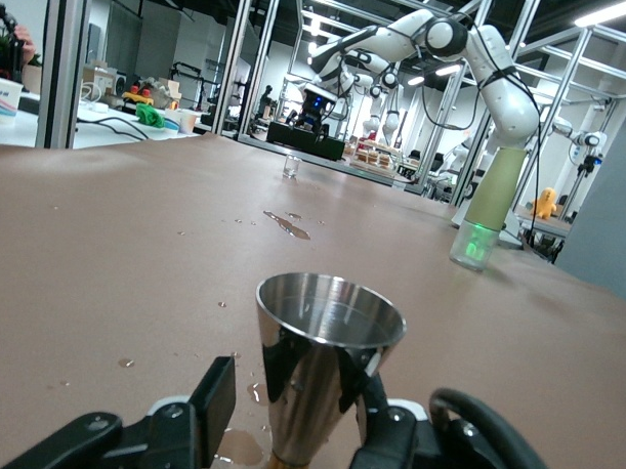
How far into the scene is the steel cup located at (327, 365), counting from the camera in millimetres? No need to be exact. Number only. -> 120
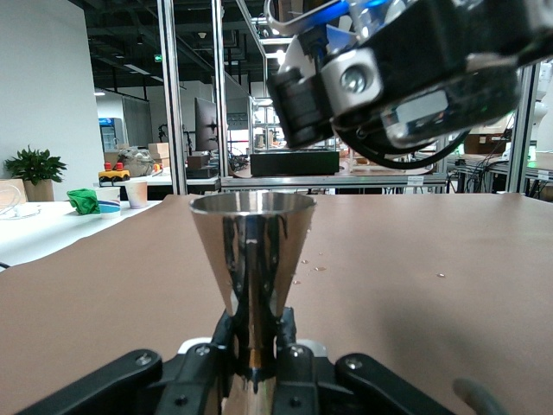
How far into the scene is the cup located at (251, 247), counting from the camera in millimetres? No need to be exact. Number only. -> 110
